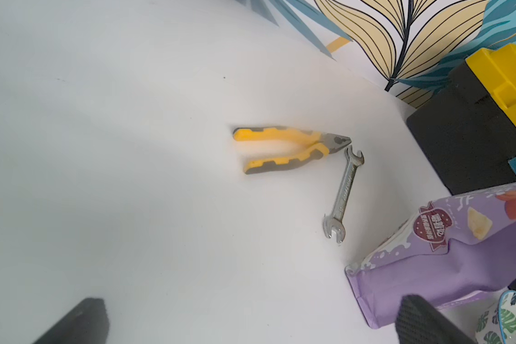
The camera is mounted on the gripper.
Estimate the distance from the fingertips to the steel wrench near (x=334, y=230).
Around 0.267 m
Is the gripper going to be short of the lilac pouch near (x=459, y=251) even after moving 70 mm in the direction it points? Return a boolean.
True
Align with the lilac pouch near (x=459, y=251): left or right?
Right
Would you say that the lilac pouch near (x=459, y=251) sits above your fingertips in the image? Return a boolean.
True
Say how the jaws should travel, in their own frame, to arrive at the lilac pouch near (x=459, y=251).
Right: 0.164 m, down: 0.098 m and forward: 0.114 m
